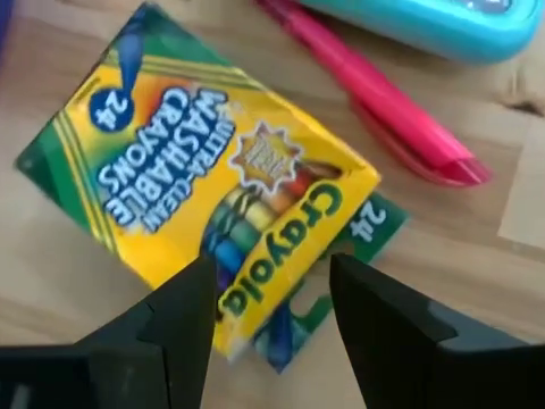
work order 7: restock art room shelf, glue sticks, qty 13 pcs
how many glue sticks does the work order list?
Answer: 13 pcs
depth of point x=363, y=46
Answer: 15.3 centimetres
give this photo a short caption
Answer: gripper reaching for crayons
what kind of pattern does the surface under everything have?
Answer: light wood grain
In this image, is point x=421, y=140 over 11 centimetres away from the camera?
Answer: yes
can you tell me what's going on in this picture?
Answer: a dark two-fingered gripper is positioned over a wooden surface, right by a box of crayons, with a pinkish-red pen and a light blue object nearby.
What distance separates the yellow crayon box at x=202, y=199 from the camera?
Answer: 10.9 centimetres
